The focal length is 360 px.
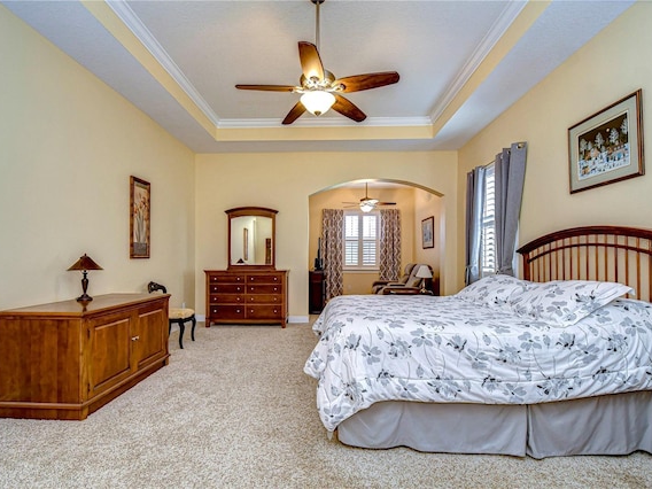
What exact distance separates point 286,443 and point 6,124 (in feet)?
9.54

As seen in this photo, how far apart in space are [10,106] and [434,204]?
625cm

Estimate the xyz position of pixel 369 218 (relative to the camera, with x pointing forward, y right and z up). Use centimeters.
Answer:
(882, 106, 64)

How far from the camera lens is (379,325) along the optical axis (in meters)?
2.22

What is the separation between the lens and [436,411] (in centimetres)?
211

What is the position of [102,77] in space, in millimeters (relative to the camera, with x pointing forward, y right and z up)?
(3398, -2176, 1627)

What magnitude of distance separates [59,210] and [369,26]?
3098 mm

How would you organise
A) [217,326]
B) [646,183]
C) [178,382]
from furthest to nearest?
[217,326]
[178,382]
[646,183]

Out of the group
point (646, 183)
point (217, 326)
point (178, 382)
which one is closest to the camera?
point (646, 183)

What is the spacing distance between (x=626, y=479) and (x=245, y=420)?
2.18 meters

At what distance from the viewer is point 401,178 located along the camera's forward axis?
589cm

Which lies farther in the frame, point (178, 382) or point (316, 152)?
point (316, 152)

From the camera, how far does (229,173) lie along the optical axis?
19.6 feet

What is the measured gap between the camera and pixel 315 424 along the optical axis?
2405 millimetres

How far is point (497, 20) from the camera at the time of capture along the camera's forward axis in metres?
3.02

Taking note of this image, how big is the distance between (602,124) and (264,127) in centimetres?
406

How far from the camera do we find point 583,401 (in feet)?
6.92

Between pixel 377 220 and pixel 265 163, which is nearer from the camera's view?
pixel 265 163

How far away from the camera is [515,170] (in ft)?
12.4

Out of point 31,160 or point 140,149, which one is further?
point 140,149

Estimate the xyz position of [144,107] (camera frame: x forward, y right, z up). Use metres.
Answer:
(4.11, -2.14, 1.61)

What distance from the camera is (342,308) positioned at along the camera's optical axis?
293cm

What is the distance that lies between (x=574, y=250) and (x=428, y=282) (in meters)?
3.75
